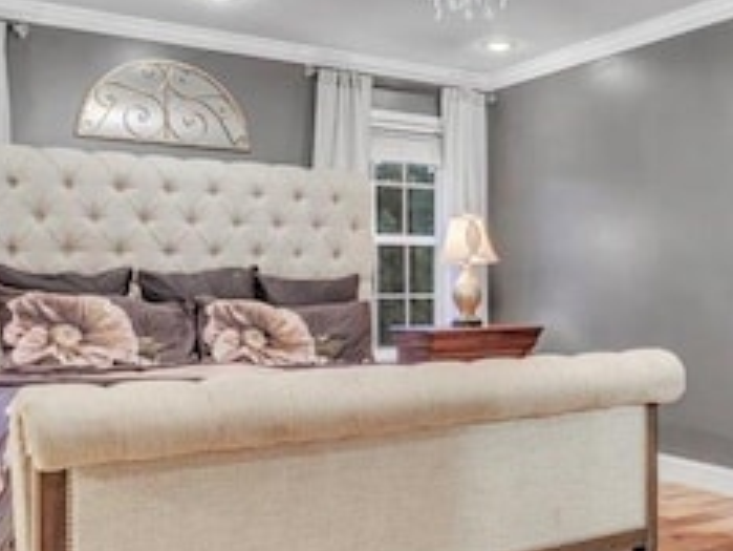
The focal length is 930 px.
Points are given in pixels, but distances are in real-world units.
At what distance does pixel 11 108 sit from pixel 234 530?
3.00m

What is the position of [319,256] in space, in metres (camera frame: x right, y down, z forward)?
(-0.23, -0.10, 5.21)

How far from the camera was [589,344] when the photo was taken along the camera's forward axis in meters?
5.29

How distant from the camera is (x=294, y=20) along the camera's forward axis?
490cm

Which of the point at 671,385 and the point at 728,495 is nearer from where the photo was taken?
the point at 671,385

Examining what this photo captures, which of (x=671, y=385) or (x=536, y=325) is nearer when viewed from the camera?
(x=671, y=385)

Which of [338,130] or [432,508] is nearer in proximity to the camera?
[432,508]

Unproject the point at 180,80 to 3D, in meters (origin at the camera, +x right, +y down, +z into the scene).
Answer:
(-0.96, -1.04, 5.15)

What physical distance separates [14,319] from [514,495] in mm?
2267

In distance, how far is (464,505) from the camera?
9.38 feet

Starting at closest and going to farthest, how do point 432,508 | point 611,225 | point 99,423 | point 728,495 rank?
1. point 99,423
2. point 432,508
3. point 728,495
4. point 611,225

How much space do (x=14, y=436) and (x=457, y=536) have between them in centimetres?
128

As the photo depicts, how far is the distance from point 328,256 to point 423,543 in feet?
8.66

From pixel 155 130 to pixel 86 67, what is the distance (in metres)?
0.44

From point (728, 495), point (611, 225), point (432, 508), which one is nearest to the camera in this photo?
point (432, 508)

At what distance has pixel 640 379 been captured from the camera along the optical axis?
10.2 ft

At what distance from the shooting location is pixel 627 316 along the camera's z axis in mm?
4974

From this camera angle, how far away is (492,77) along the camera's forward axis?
5.94 m

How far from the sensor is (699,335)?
448 centimetres

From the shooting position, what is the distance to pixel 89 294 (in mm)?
4386

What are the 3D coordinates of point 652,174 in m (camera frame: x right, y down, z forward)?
(1.52, -0.53, 4.77)

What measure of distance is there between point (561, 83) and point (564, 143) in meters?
0.36

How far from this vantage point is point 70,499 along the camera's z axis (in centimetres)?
232
